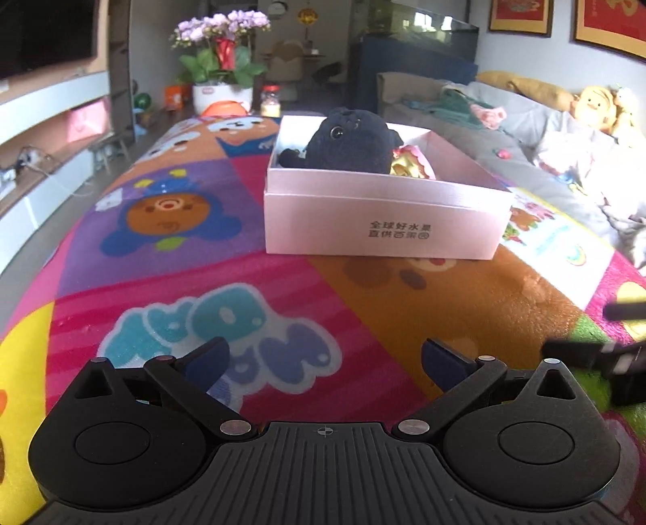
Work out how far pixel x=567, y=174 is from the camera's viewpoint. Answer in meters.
Pixel x=567, y=174 sits about 0.823 m away.

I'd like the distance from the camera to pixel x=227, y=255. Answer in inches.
Pixel x=227, y=255 sits about 8.7 in away.

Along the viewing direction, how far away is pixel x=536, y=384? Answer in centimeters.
Around 6.7 cm.

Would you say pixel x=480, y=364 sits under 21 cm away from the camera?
Yes.

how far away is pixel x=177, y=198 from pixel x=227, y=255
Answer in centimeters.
My estimate is 11.4 cm.

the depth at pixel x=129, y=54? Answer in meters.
I'd estimate 1.783 m.

